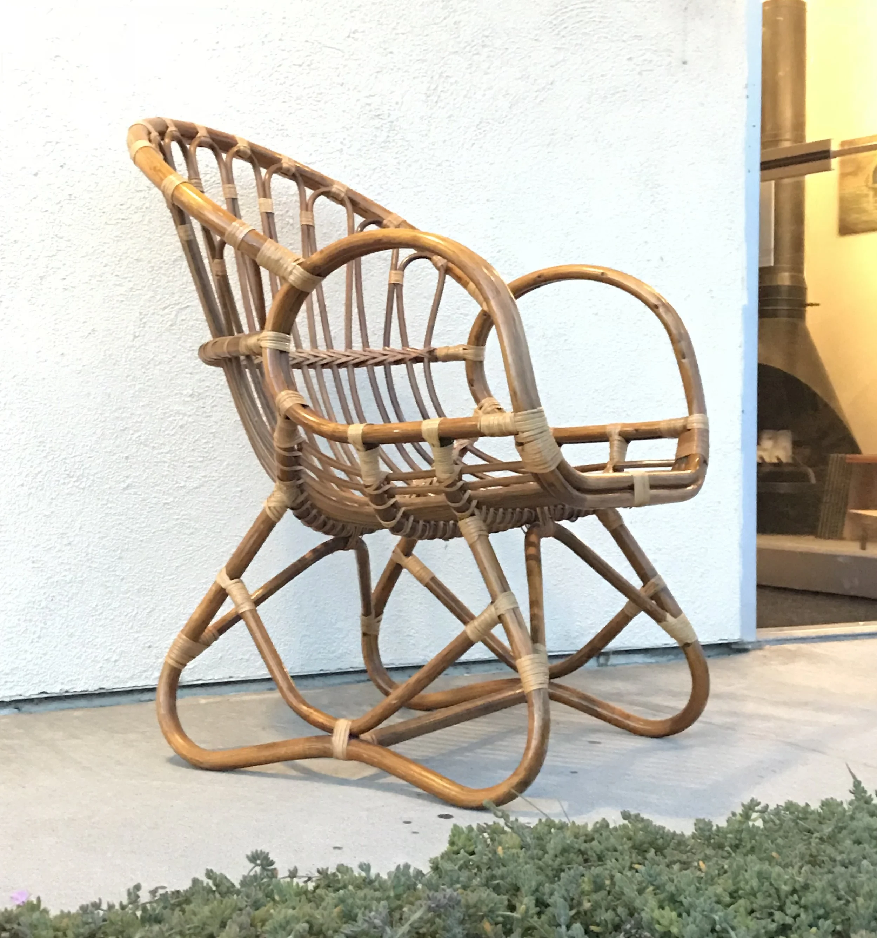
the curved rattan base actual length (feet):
2.0
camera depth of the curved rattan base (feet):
4.8
